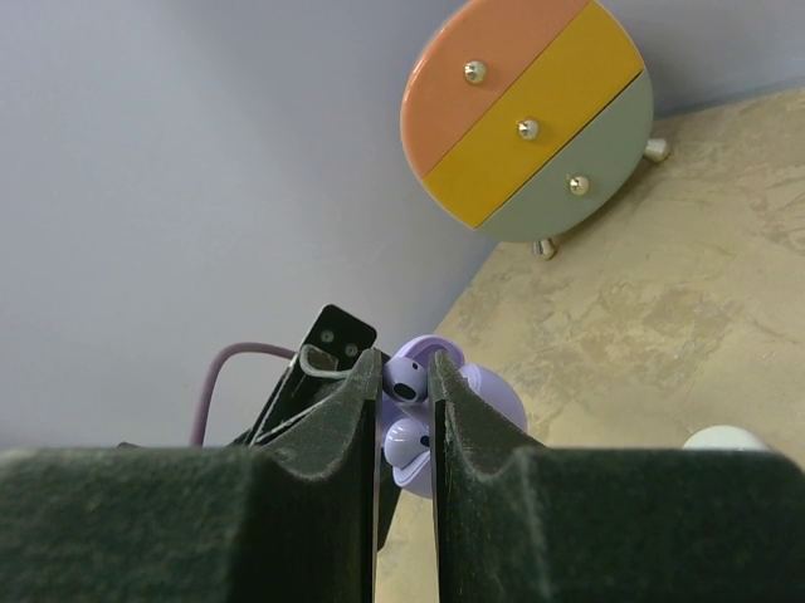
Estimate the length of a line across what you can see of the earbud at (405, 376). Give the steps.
Physical span ~ 1.4 cm
Edges: (405, 358), (405, 403)
Span in the image = 403 - 358 = 45 px
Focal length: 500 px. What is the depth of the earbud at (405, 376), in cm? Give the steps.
Distance from the camera = focal length * physical span / span in the image = 500 * 1.4 / 45 = 15.6 cm
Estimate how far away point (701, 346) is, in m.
0.344
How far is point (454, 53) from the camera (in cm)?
44.9
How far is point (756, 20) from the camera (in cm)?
43.4
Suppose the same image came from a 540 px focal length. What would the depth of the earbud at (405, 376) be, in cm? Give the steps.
Distance from the camera = focal length * physical span / span in the image = 540 * 1.4 / 45 = 16.8 cm
